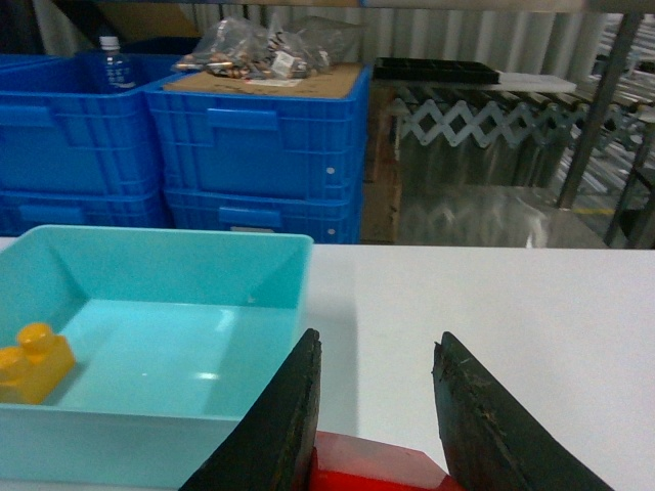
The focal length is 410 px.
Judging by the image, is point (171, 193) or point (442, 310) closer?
point (442, 310)

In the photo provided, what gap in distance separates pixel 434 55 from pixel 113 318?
1.89 meters

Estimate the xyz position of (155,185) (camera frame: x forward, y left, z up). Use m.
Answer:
(0.675, 0.293, 0.113)

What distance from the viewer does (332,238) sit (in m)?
0.69

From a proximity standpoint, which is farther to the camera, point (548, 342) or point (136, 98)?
point (136, 98)

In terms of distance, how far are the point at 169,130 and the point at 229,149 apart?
0.10 meters

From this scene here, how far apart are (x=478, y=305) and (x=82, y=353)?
45.6 centimetres

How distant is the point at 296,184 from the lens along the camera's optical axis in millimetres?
653

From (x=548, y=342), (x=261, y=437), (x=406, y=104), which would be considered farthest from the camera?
(x=406, y=104)

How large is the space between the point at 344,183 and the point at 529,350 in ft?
1.16

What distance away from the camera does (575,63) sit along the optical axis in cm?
190.6

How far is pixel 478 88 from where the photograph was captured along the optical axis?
1485mm

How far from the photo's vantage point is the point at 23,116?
1.893 ft

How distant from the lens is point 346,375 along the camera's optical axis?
41.8cm

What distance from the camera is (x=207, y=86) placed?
686 millimetres

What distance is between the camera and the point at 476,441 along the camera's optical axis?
0.07 m

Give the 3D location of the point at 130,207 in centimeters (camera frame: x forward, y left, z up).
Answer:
(66.0, 32.6, 7.6)
